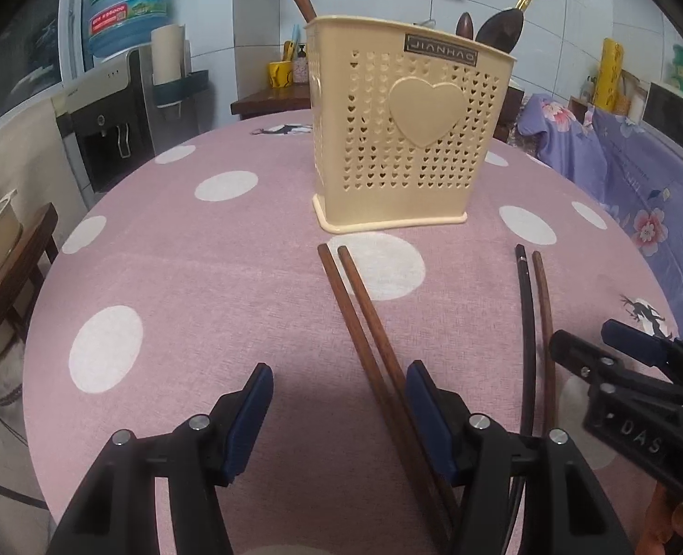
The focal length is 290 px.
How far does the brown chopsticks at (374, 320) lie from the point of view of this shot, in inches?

Close to 6 in.

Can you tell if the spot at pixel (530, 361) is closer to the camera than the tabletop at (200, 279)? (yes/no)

yes

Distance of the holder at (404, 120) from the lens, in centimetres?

Somewhere near 16 cm.

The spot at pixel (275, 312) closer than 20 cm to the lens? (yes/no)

yes

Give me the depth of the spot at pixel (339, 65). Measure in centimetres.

The camera is 13 cm from the spot at pixel (339, 65).

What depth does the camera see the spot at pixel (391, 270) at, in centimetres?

That's 19 cm.

